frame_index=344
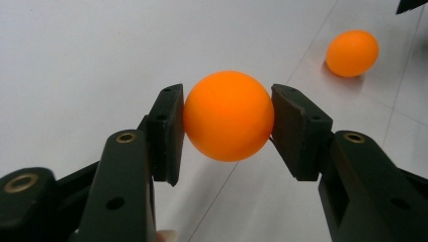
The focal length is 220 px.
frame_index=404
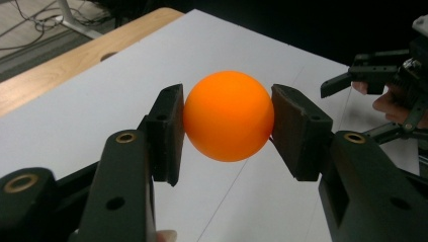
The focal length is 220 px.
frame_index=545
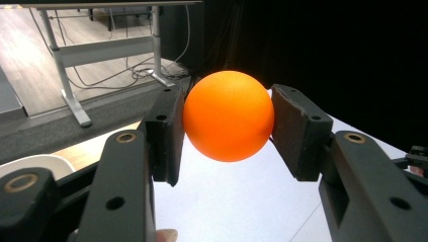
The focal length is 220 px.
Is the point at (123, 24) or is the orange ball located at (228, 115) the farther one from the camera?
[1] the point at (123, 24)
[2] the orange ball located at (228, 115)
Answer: [1]
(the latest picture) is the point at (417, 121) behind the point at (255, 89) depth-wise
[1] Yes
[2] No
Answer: [1]
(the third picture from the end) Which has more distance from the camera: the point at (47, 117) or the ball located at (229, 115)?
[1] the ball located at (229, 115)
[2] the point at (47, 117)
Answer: [2]
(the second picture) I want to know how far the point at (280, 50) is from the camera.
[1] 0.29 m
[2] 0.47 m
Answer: [2]
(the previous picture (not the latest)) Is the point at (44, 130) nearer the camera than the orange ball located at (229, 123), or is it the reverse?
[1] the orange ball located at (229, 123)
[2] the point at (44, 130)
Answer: [1]
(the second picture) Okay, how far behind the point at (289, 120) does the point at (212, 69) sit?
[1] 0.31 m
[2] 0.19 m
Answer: [1]
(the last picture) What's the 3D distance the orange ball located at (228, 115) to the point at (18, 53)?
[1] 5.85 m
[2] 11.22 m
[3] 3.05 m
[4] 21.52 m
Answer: [3]
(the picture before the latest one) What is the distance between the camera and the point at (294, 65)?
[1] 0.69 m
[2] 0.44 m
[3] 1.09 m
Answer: [2]
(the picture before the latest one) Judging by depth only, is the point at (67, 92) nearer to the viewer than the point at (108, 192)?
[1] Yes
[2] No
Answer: [2]
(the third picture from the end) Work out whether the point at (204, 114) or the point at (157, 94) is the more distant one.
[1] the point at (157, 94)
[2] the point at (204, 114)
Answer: [1]
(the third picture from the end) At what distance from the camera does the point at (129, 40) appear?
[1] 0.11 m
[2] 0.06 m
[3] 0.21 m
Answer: [3]
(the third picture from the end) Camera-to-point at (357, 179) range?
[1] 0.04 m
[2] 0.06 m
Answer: [2]
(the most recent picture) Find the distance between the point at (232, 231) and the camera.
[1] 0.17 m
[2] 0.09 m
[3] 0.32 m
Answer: [3]
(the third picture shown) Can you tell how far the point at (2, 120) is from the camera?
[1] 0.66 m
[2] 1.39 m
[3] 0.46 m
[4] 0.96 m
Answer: [2]
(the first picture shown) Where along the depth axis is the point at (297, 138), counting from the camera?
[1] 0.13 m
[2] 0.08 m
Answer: [2]
